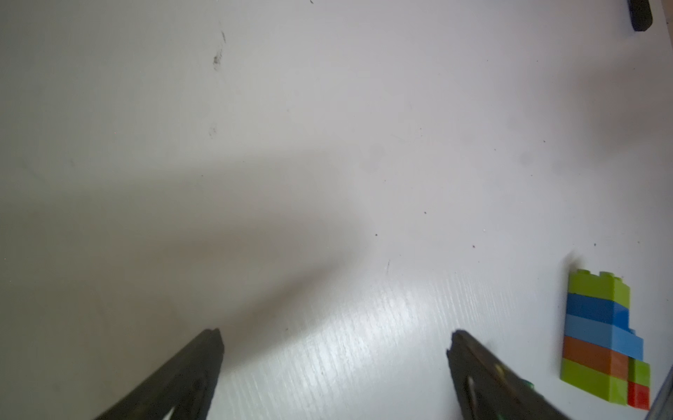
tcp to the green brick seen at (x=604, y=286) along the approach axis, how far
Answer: Approx. 9.9 centimeters.
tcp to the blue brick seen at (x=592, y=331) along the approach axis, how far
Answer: Approx. 7.9 centimeters.
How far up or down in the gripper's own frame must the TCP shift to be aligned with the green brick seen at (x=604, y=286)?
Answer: Down: 6.8 centimeters.
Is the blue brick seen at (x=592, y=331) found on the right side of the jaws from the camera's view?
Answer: yes
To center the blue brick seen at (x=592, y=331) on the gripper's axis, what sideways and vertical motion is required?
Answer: Right: 23.1 centimeters / down: 9.9 centimeters.
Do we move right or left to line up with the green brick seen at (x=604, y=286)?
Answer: right
